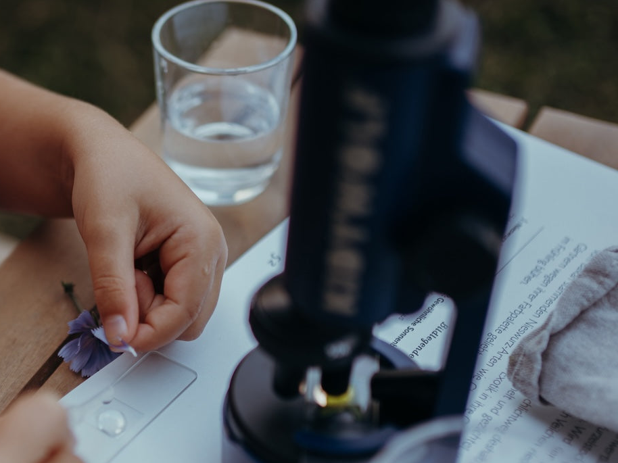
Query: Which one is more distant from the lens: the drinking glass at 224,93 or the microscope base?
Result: drinking glass
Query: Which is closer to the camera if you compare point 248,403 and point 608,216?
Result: point 248,403
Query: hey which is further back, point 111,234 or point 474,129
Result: point 111,234
